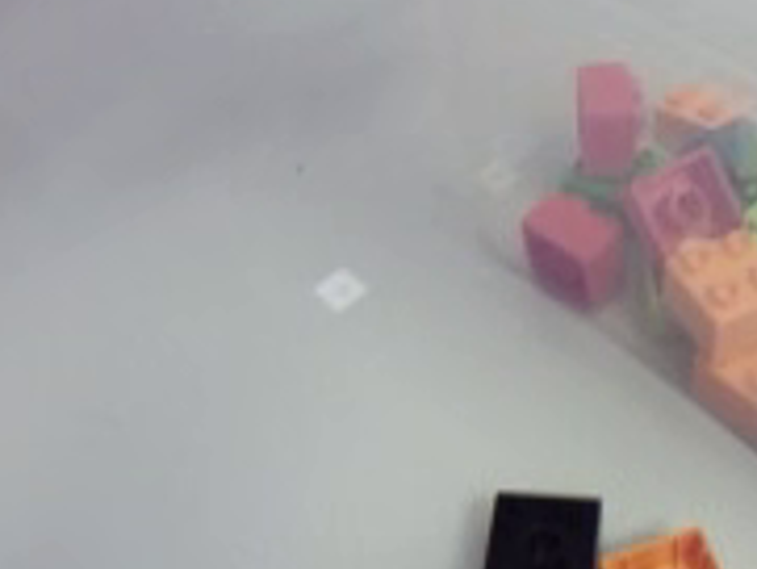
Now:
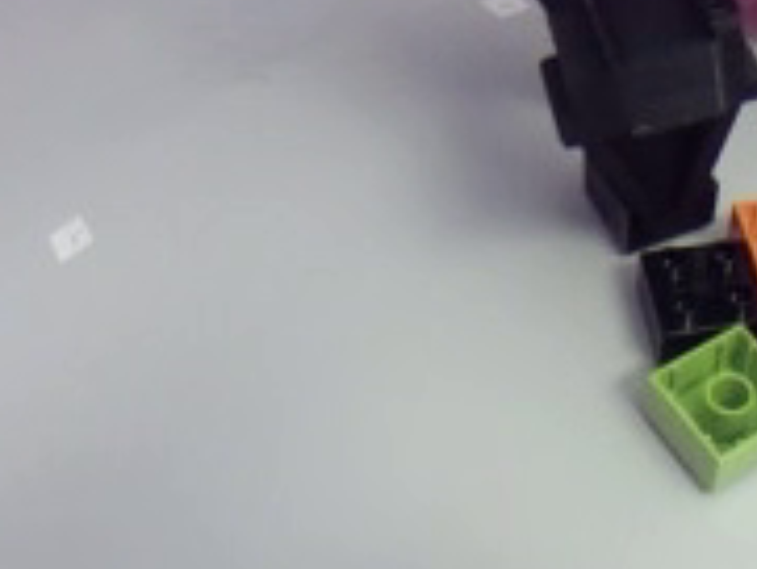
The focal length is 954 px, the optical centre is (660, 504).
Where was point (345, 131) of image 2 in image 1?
[200, 485]
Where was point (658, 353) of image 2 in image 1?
out of view
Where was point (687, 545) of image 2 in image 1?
out of view
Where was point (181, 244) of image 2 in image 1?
out of view
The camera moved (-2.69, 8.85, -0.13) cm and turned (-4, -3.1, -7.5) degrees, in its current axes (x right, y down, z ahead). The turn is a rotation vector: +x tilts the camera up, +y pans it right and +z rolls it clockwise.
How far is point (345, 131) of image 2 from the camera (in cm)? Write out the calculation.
In image 1: (200, 485)
Lens distortion: too large to triangulate
Depth ≈ 32.0 cm
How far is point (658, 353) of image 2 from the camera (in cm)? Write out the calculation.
In image 1: out of view, so can't triangulate
Depth ≈ 27.1 cm
